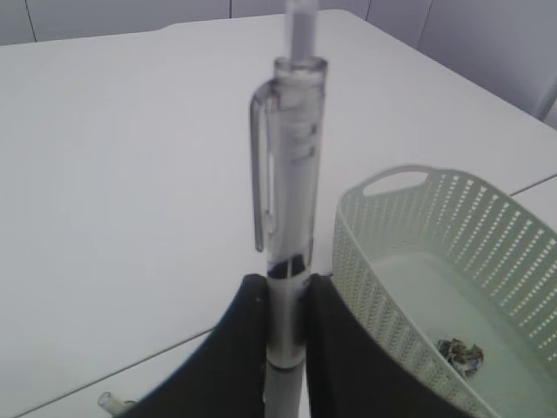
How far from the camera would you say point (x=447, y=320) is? The range from the camera to point (x=447, y=320) is 0.361m.
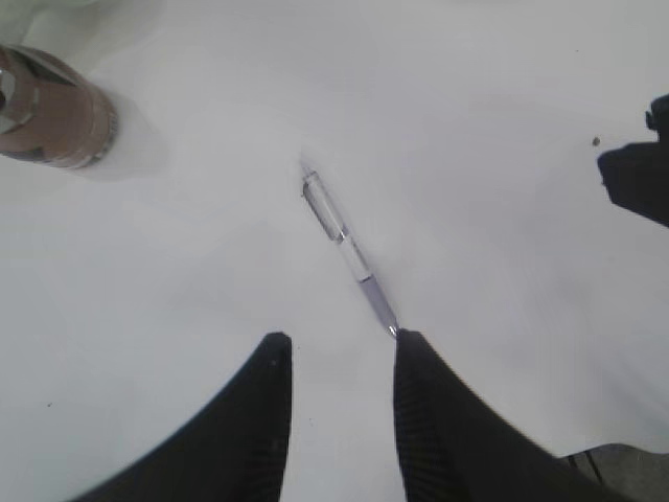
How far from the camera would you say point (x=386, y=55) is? The range from the camera to point (x=386, y=55) is 0.367m.
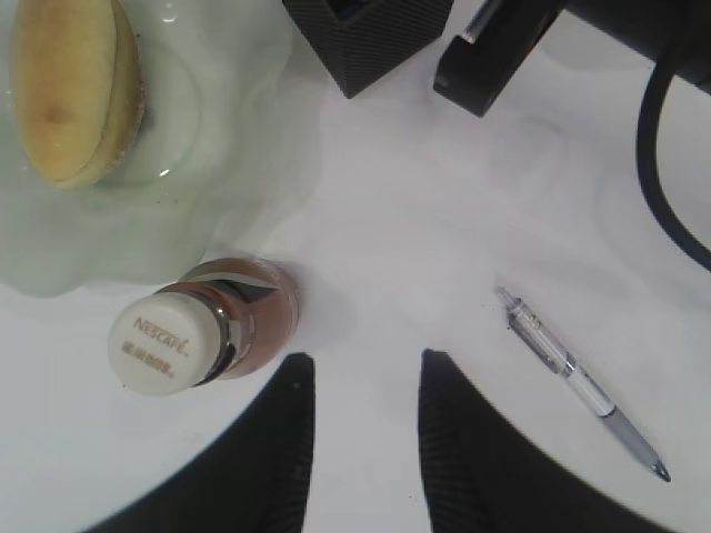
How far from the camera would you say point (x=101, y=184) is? The range from the camera to point (x=101, y=184) is 0.330m.
